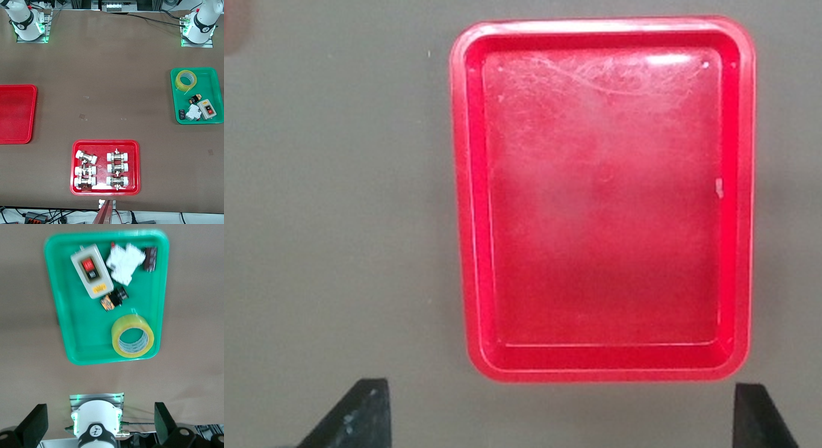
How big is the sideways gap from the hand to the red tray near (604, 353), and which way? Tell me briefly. Maybe 13 millimetres to the right.
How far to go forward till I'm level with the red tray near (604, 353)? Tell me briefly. 390 millimetres or so.
